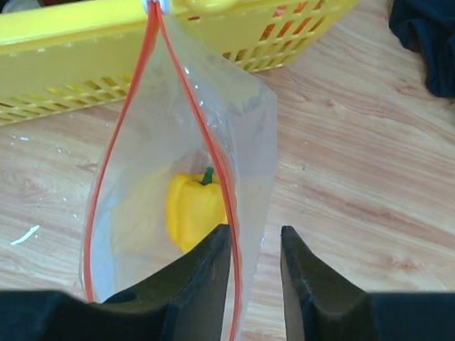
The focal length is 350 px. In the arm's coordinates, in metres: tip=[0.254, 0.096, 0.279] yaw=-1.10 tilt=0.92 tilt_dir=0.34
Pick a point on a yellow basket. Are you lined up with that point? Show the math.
Yellow basket: at (63, 58)
Spot straight below the gripper: (227, 216)
Gap right in the picture ≈ -0.114 m
Gap up in the picture ≈ 0.107 m
Picture right, in the arm's axes = (cos(yaw), sin(yaw)) = (cos(-1.10), sin(-1.10)) = (0.454, -0.891)
Picture up, in the arm's axes = (-sin(yaw), cos(yaw)) = (0.891, 0.454)
Move = gap right × picture right + gap up × picture up = -0.114 × (0.454, -0.891) + 0.107 × (0.891, 0.454) = (0.044, 0.150) m
New position = tip + move = (0.254, 0.096) + (0.044, 0.150) = (0.298, 0.246) m
Distance to move = √(0.044² + 0.150²) = 0.156 m
Lined up (within 0.02 m)? 0.156 ≥ 0.02, so no
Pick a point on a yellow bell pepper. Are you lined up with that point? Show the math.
Yellow bell pepper: at (194, 200)
Spot straight below the gripper: (227, 216)
Gap right in the picture ≈ -0.037 m
Gap up in the picture ≈ 0.018 m
Picture right, in the arm's axes = (cos(yaw), sin(yaw)) = (cos(-1.10), sin(-1.10)) = (0.454, -0.891)
Picture up, in the arm's axes = (-sin(yaw), cos(yaw)) = (0.891, 0.454)
Move = gap right × picture right + gap up × picture up = -0.037 × (0.454, -0.891) + 0.018 × (0.891, 0.454) = (-0.001, 0.041) m
New position = tip + move = (0.254, 0.096) + (-0.001, 0.041) = (0.253, 0.137) m
Distance to move = √((-0.001)² + 0.041²) = 0.041 m
Lined up (within 0.02 m)? 0.041 ≥ 0.02, so no
